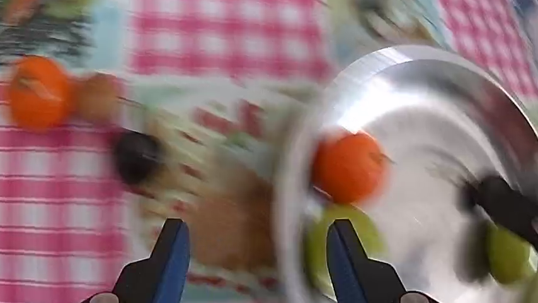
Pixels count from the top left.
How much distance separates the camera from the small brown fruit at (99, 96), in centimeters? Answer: 17.5 centimeters
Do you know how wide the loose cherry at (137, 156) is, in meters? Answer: 0.025 meters
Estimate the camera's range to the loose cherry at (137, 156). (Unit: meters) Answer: 0.173 meters
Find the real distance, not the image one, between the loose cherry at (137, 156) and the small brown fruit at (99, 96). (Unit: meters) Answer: 0.035 meters
